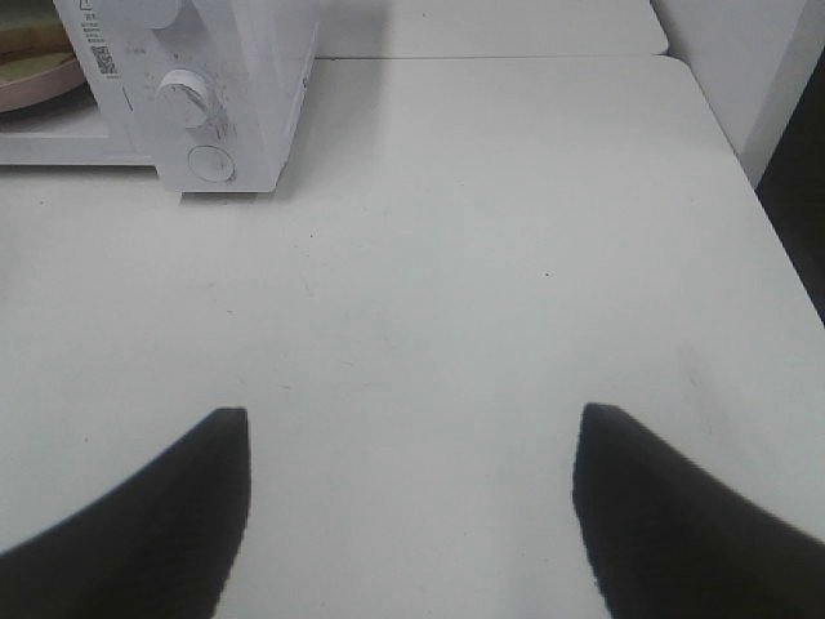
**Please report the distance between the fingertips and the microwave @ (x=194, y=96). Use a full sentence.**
Measured at the fingertips, my distance to the microwave is 39.7 centimeters.

